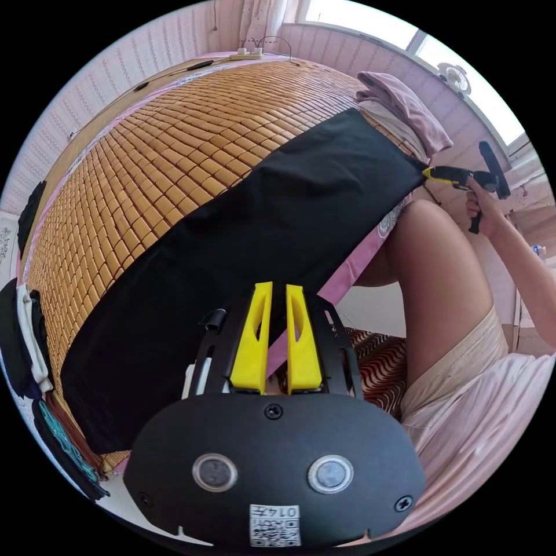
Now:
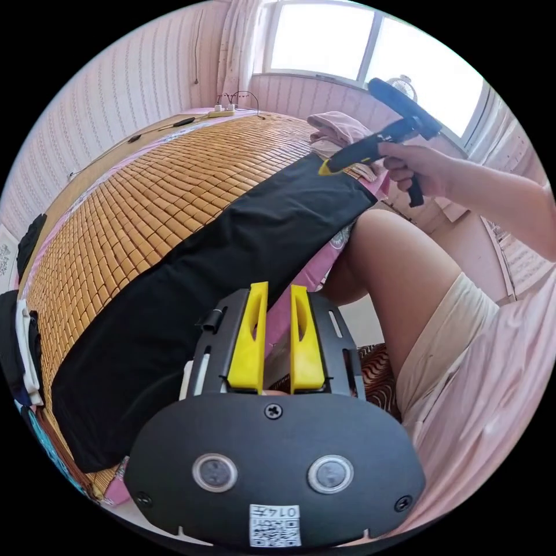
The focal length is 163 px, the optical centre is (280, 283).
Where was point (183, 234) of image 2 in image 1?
[201, 198]
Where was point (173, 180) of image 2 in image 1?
[187, 127]
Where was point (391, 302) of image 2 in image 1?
[425, 312]
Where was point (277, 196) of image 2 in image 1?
[320, 158]
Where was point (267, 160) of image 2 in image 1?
[307, 111]
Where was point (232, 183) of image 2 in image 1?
[265, 134]
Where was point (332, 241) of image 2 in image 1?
[379, 227]
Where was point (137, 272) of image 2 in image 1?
[143, 248]
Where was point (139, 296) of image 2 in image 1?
[147, 279]
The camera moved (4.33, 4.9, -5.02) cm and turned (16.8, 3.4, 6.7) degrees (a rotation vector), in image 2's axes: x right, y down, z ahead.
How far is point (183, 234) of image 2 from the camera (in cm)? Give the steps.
In image 1: (201, 198)
Lens distortion: too large to triangulate
Depth by eye ≈ 29.7 cm
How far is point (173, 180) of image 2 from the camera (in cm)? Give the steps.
In image 1: (187, 127)
Lens distortion: too large to triangulate
Depth by eye ≈ 38.3 cm
